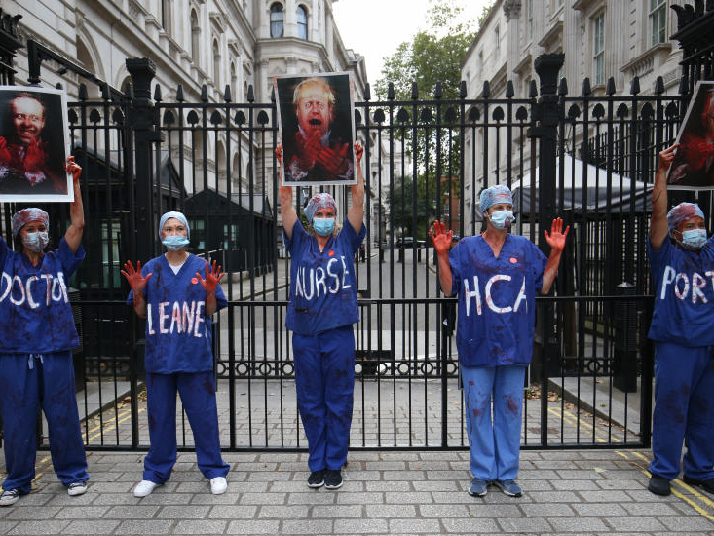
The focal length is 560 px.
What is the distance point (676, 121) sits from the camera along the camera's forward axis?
18.7 ft

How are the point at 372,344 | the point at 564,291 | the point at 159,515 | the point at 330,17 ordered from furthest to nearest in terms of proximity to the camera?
1. the point at 330,17
2. the point at 372,344
3. the point at 564,291
4. the point at 159,515

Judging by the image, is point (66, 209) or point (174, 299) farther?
point (66, 209)

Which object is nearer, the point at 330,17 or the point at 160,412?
the point at 160,412

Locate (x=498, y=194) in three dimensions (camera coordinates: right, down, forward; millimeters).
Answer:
(985, -514, 3950)

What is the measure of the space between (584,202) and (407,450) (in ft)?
10.1

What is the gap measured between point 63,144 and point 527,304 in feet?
12.2

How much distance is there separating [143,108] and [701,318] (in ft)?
15.2

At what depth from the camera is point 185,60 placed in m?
25.0

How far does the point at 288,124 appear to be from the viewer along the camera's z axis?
426 cm

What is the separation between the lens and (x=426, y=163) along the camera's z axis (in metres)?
4.96

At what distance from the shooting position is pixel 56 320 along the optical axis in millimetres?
3896

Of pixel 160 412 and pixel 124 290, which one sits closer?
pixel 160 412

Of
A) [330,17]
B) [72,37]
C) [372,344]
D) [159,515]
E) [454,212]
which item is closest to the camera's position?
[159,515]

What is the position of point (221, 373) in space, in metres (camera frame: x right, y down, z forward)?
(-1.70, 1.32, 6.94)

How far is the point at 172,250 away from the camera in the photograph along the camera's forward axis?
13.3 ft

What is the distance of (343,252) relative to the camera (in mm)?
4118

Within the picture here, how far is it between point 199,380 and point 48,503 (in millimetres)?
1306

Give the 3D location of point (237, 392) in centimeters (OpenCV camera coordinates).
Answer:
(-152, 157, 700)

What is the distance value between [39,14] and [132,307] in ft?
39.4

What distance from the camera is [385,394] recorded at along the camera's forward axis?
716cm

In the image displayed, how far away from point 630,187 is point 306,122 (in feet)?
14.4

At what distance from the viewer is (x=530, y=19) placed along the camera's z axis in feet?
83.6
